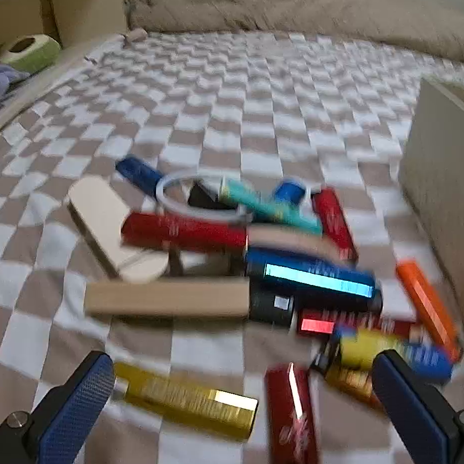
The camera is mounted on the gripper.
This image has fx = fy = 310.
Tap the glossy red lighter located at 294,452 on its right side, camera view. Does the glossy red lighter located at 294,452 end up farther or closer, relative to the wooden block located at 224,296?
closer
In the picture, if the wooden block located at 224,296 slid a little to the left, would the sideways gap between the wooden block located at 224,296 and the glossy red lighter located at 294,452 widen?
yes
